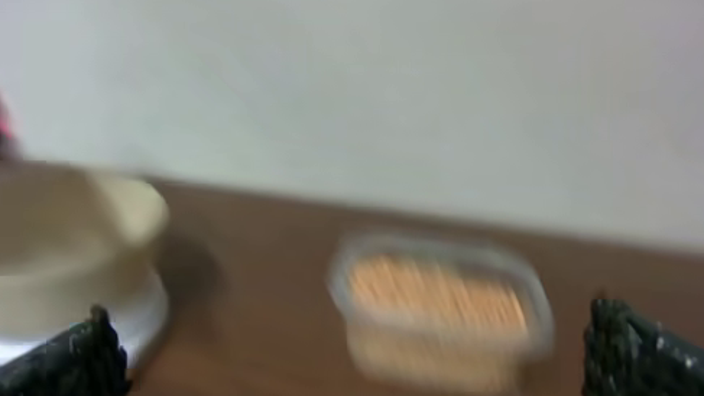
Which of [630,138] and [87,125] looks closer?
[630,138]

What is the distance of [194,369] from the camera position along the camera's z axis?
353 mm

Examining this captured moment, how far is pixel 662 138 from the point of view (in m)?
0.56

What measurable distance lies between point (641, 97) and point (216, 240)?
0.52 m

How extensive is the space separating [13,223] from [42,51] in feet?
1.13

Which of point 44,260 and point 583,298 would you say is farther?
point 583,298

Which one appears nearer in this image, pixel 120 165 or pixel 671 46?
pixel 671 46

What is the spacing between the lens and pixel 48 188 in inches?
15.79

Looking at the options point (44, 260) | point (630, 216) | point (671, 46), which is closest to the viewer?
point (44, 260)

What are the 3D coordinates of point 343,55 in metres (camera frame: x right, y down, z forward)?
(-0.011, -0.174, 0.569)

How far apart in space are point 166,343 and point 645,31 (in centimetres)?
57.9

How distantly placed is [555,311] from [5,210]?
0.50 meters

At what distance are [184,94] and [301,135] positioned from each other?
16.5 cm

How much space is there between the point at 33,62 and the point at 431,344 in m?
0.64

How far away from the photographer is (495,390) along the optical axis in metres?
0.35

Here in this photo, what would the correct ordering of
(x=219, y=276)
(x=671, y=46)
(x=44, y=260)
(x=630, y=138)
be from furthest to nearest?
(x=630, y=138) → (x=671, y=46) → (x=219, y=276) → (x=44, y=260)

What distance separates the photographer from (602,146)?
1.896ft

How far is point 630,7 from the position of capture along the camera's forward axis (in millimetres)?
509

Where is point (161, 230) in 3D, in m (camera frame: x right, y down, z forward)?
(-0.144, 0.024, 0.350)

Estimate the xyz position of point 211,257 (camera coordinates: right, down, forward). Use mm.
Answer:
(-148, 63, 494)

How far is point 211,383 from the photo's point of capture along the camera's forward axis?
0.34 metres

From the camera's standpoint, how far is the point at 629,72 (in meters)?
0.54

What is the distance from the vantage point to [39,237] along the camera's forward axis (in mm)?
398
